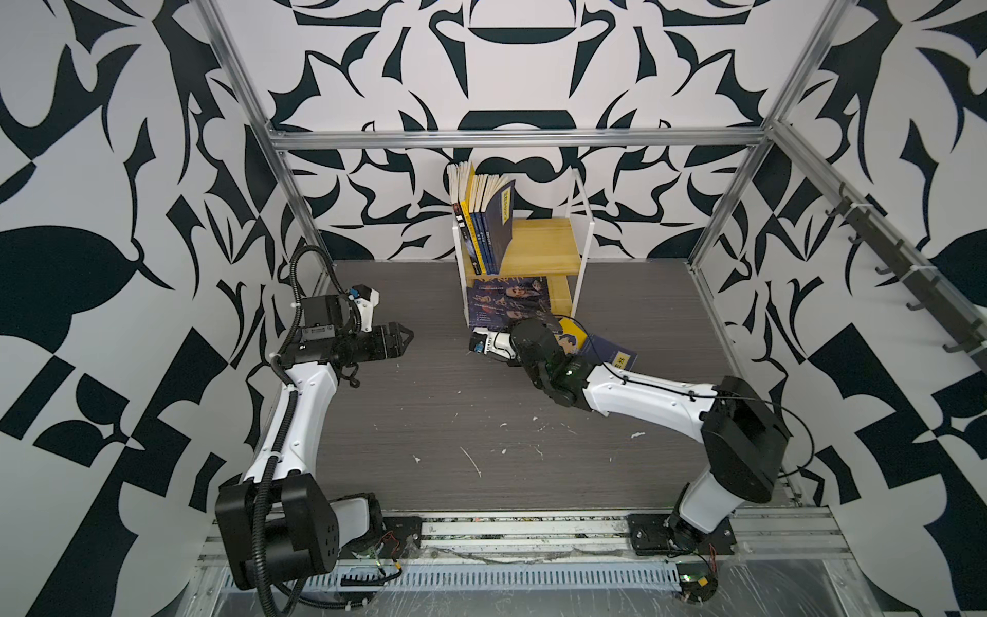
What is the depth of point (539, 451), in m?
0.86
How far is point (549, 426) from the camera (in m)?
0.90
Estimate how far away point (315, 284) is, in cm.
125.4
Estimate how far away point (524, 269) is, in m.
0.94
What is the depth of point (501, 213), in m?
0.89
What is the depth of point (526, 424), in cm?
90.6
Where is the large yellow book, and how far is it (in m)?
(465, 203), 0.785 m
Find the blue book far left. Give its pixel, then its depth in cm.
(484, 196), 82.0 cm
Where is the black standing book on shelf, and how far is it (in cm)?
(456, 189), 79.2 cm
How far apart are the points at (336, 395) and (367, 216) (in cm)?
71.3
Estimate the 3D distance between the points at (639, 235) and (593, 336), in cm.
40.2
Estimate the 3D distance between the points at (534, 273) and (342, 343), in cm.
47.3
